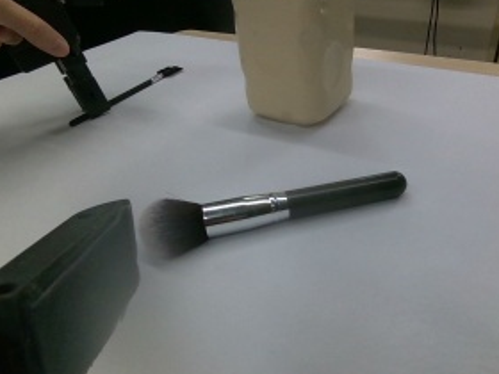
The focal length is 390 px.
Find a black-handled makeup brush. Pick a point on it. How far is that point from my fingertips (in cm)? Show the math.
Where the fingertips would meet: at (318, 208), depth: about 11.2 cm
Black-handled makeup brush: at (179, 223), depth: about 22.1 cm
Ahead = object depth - fingertip depth = 22.1 - 11.2 = 10.9 cm
Right of the fingertips: about -7.1 cm
Down from the fingertips: about 1.5 cm
Distance = sqrt(ahead^2 + right^2 + down^2) = sqrt(10.9^2 + (-7.1)^2 + 1.5^2) = 13.1 cm
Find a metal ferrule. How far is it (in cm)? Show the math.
Location: (237, 214)
Edges: (203, 221), (286, 204)
Size in pixels = sqrt((286 - 203)^2 + (221 - 204)^2) = 85 px
Physical size: about 4.9 cm
Depth = focal length * physical size / size in pixels = 390 * 4.9 / 85 = 22.5 cm
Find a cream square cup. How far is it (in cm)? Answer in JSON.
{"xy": [293, 8], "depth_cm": 27.6}
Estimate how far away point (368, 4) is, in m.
1.49
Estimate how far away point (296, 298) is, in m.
0.20
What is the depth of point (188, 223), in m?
0.22
